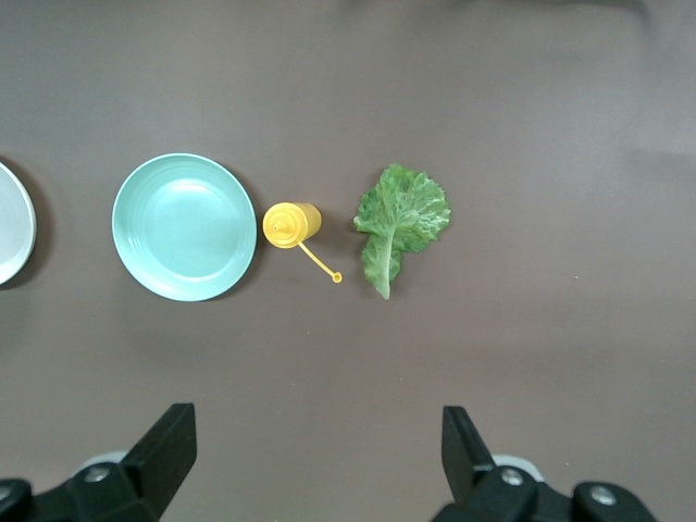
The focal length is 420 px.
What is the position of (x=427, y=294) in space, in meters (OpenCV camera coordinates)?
(0.108, 0.044, 0.588)

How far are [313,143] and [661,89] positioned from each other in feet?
1.48

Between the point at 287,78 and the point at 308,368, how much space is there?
1.313 ft

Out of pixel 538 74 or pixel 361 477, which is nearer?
pixel 538 74

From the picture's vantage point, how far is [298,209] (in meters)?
0.44

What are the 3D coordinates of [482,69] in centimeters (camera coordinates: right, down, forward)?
(17.0, -25.0, 53.9)

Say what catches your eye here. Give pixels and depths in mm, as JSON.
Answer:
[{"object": "lettuce leaf", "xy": [400, 218], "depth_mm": 551}]

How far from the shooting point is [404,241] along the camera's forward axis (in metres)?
0.57

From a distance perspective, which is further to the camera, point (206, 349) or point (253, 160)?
point (206, 349)

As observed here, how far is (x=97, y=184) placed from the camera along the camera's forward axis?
58.5cm

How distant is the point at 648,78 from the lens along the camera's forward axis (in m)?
0.53

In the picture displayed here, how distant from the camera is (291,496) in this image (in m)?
0.65

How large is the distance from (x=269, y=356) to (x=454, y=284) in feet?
0.93

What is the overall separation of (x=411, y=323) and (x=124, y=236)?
0.41 metres

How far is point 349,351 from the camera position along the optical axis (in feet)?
1.99

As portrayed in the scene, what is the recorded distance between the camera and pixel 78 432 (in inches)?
25.39

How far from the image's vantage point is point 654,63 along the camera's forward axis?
52.8 cm
